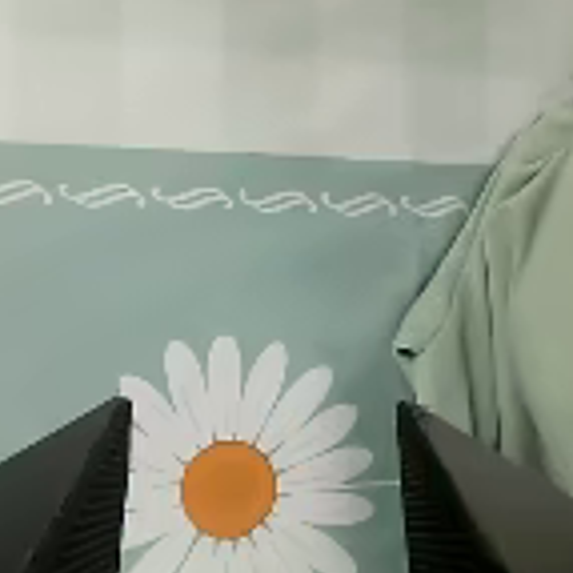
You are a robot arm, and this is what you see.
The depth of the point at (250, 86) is 0.375 meters.
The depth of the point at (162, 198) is 0.363 meters.
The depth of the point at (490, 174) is 0.406 meters.
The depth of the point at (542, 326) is 0.410 meters.
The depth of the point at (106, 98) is 0.357 meters.
